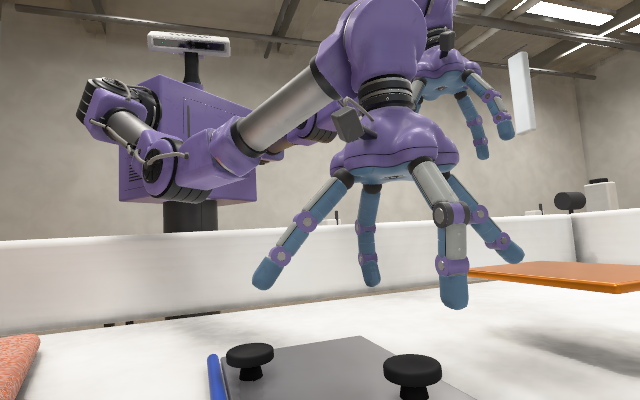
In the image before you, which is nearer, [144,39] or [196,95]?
[196,95]

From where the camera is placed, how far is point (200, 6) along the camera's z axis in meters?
4.736

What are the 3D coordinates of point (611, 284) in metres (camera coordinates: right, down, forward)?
(0.298, 0.086, 0.373)

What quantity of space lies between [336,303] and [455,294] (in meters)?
0.657

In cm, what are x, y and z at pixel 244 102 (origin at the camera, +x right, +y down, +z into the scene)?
(-108.6, -140.2, 525.5)

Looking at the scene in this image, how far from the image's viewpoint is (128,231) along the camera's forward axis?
4.588 metres

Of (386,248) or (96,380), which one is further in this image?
(386,248)

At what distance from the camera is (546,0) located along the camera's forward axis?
16.276 feet

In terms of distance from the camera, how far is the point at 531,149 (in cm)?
693.0

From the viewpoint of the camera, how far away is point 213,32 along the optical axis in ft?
14.891

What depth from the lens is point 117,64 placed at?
4772 mm

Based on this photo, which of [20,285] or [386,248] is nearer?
[20,285]

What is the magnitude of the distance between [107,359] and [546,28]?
6.131 m

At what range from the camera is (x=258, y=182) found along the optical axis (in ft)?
17.016

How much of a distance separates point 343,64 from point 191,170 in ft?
0.910

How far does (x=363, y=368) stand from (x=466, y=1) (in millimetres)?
5511

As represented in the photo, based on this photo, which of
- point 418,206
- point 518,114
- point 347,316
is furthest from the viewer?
point 418,206

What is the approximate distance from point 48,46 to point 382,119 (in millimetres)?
5708

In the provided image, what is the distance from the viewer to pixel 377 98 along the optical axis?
378mm

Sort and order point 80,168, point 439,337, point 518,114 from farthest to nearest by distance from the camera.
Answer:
point 518,114, point 80,168, point 439,337

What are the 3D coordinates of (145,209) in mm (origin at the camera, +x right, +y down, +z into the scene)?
(-2234, 122, 4679)

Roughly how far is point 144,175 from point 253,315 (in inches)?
15.92

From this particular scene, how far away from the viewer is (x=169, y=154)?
55.8 cm
